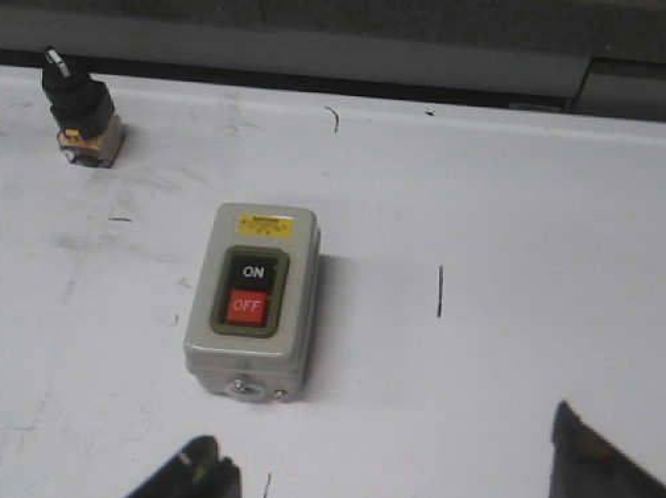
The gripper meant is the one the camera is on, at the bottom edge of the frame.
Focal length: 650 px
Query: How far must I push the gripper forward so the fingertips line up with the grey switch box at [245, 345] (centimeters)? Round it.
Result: The forward distance from the fingertips along the gripper's pointing direction to the grey switch box is 19 centimeters.
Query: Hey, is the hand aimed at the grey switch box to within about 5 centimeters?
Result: No
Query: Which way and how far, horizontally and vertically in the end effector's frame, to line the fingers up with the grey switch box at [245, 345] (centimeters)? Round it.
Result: In the gripper frame, pointing the fingers straight at the grey switch box at [245, 345] calls for a shift of 7 centimeters to the left and 6 centimeters down.
